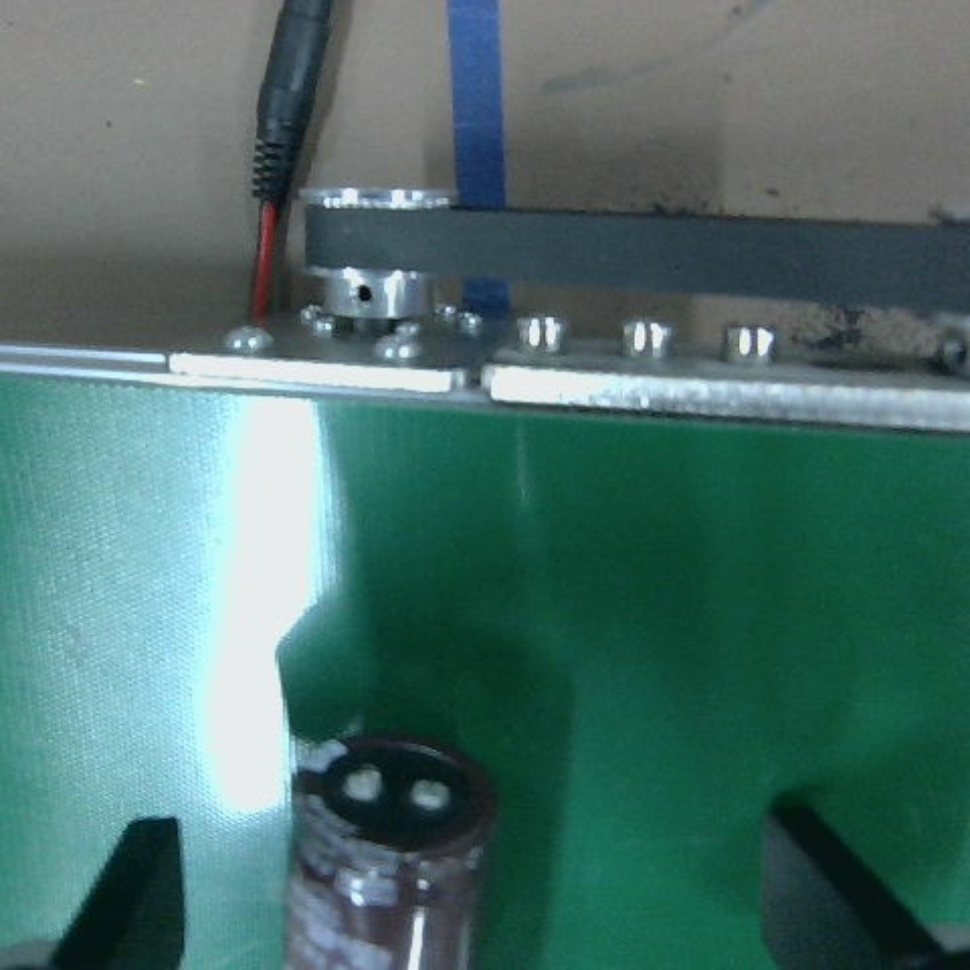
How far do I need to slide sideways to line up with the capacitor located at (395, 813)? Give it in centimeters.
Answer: 1.2 cm to the left
